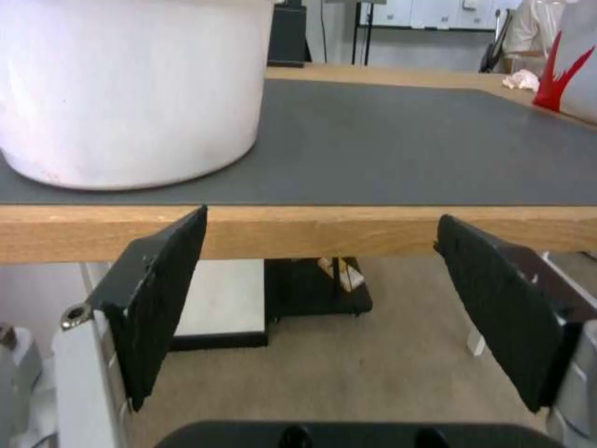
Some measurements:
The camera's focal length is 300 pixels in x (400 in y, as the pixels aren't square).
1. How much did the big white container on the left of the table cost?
I can't tell its price from a photo.
2. What is the distance between the camera and the spot at x=578, y=68?
Depth: 42.1 centimetres.
3. Is the crumpled white tissue at x=522, y=79 more in the foreground than the bowl at x=124, y=93? True or false?
false
4. Find the distance between the crumpled white tissue at x=522, y=79 and the spot at x=578, y=68.
Roughly 26.4 centimetres in a straight line.
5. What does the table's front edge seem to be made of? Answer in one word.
Wood
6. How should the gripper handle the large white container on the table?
It looks too wide to grasp around its body, so grip it by its rim or push it gently instead.
